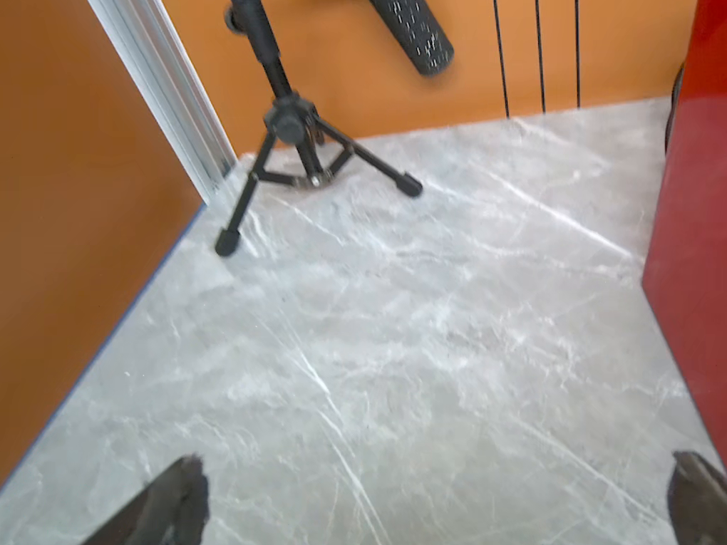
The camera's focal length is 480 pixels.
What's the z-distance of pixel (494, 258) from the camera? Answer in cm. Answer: 32.7 centimeters.
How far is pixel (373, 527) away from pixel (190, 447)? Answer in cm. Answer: 12.2 centimeters.
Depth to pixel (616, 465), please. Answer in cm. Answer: 21.6 centimeters.
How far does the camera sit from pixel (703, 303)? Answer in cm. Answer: 19.5 centimeters.
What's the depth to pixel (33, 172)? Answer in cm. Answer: 40.2 centimeters.
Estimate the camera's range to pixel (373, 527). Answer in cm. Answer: 23.7 centimeters.
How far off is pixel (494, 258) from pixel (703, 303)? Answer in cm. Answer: 14.6 centimeters.
